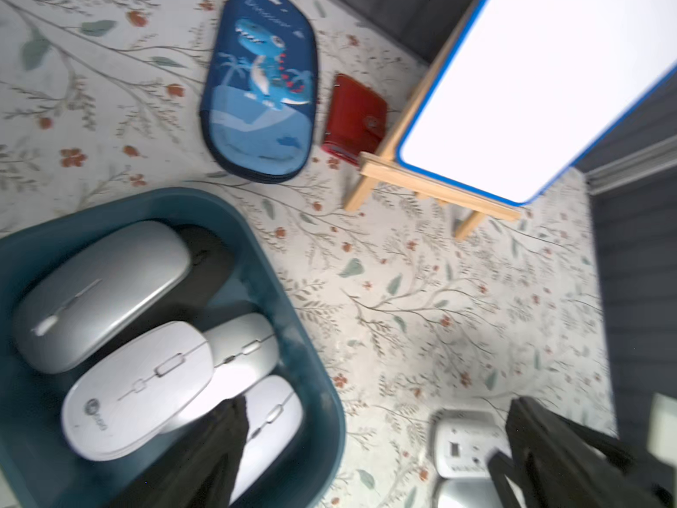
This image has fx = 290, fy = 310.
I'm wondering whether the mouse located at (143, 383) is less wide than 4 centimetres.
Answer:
no
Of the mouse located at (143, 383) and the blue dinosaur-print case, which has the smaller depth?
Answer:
mouse
